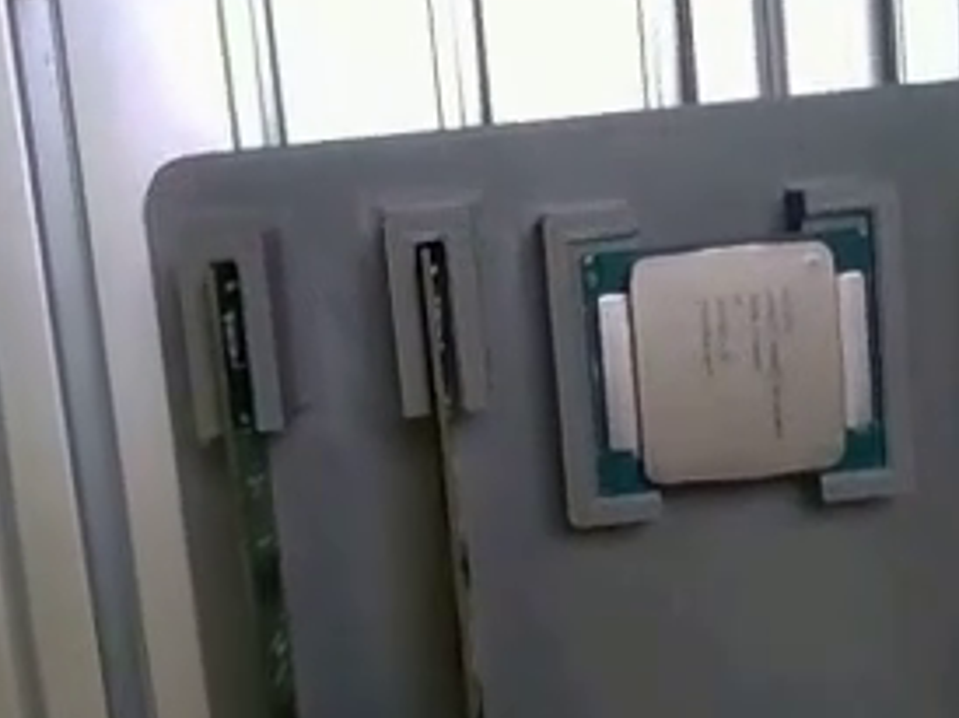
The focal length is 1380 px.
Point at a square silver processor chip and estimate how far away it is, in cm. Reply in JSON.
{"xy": [740, 359], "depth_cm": 24.9}
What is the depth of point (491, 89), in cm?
26.3
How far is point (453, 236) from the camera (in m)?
0.236
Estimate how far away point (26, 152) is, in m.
0.265
